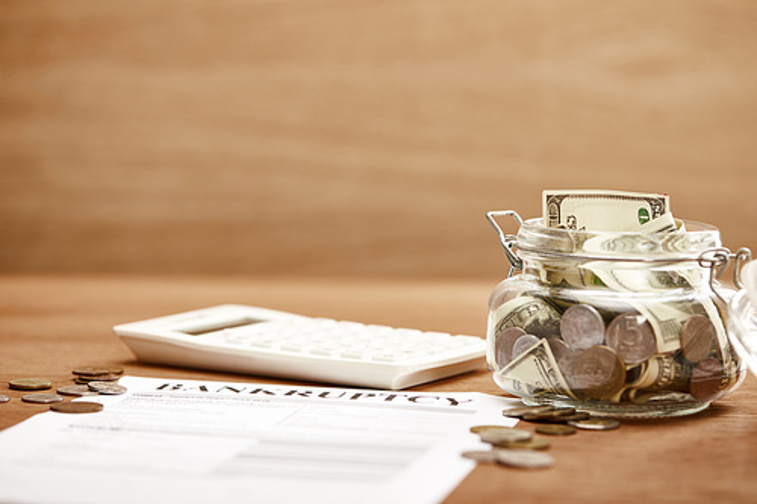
[request] How far from the camera would you say the glass jar seen at column 613, row 320 is, in cm? Number only.
[reply] 70.9
[request] Let me know the depth of the coin seen at column 524, row 459. (in cm) Number only.
[reply] 64.7
[request] Report the depth value at the dollar banknote seen at column 603, row 209. (in cm) Number only.
[reply] 76.9
[request] the coin inside jar seen at column 598, row 373 further than 30cm from cam
Answer yes or no.
[reply] Yes.
[request] The glass jar seen at column 613, row 320 to the white calculator seen at column 302, row 347, how far, in cm? Number only.
[reply] 19.2
